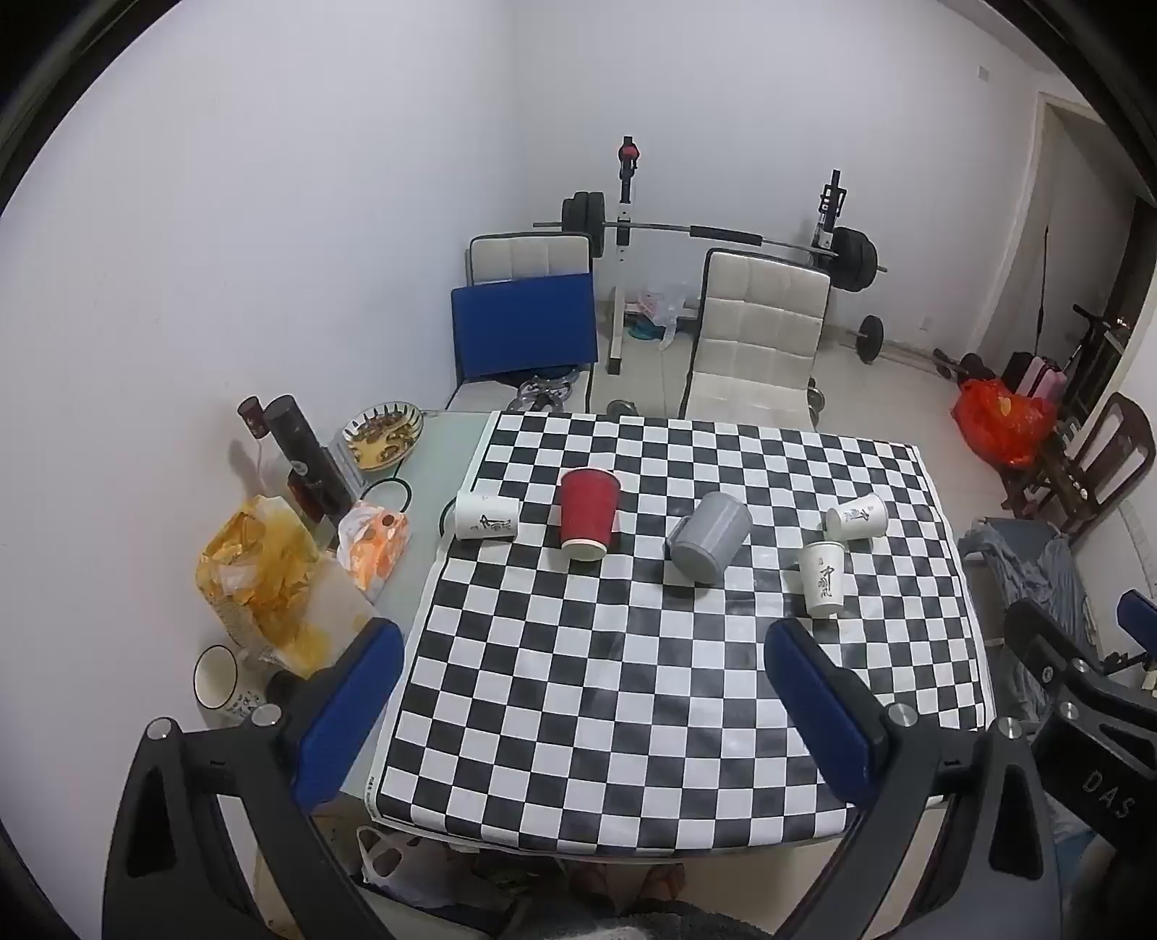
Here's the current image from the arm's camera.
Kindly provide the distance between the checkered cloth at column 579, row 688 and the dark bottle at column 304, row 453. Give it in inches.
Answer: roughly 18.9 inches
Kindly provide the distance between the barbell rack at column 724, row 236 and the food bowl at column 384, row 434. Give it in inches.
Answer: roughly 68.2 inches
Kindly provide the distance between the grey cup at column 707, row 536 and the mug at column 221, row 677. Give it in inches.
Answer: roughly 27.6 inches
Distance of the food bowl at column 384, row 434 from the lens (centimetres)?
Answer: 79.3 centimetres or so.
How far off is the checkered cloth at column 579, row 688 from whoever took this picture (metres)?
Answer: Roughly 0.513 metres.
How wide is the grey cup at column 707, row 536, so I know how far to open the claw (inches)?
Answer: The grey cup at column 707, row 536: about 3.4 inches.
